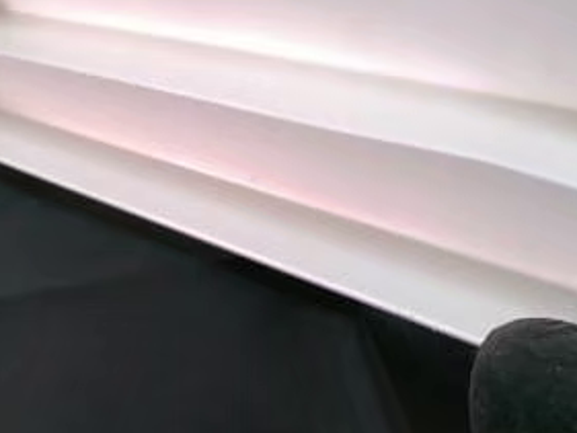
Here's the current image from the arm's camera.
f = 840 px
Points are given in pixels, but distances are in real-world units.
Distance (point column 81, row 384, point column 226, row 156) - 4.1 inches
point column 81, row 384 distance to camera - 9.8 inches
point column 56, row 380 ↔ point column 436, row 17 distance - 6.0 inches
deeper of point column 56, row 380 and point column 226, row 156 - Point column 226, row 156
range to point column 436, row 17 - 9.2 inches
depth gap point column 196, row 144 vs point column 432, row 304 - 2.6 inches
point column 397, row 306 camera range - 10.0 inches
